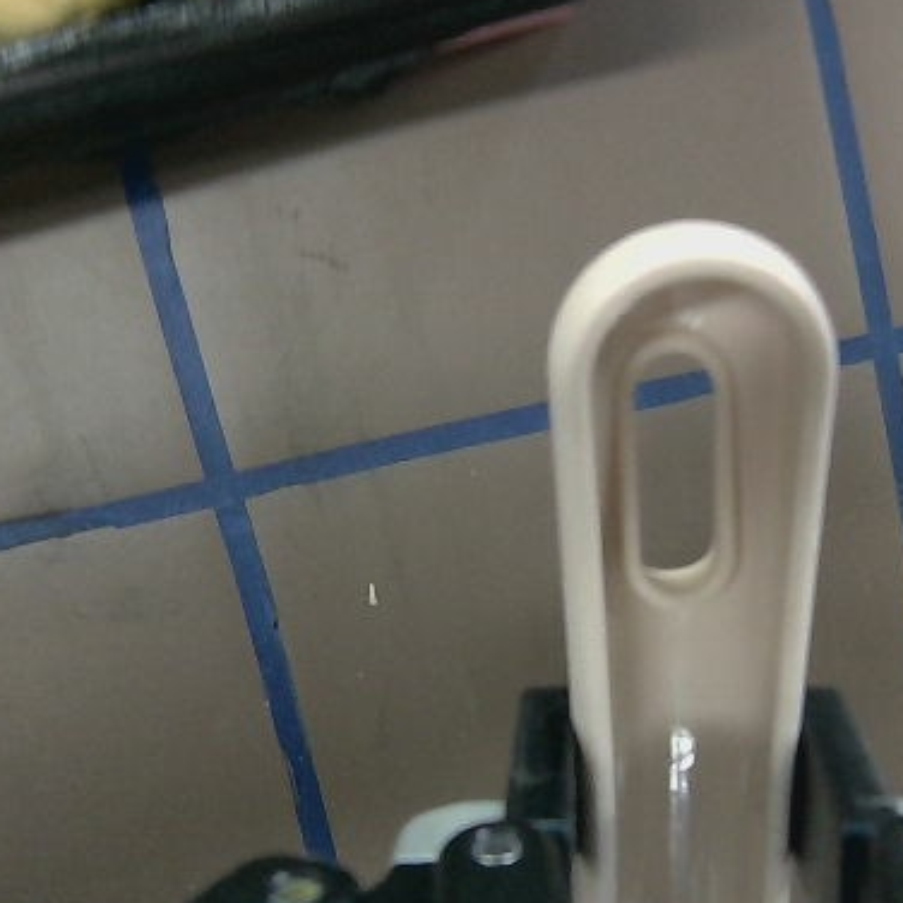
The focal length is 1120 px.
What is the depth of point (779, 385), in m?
0.131
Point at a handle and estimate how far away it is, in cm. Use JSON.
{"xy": [685, 654], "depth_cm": 15.2}
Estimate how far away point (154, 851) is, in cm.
39.5
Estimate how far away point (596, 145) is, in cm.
38.8
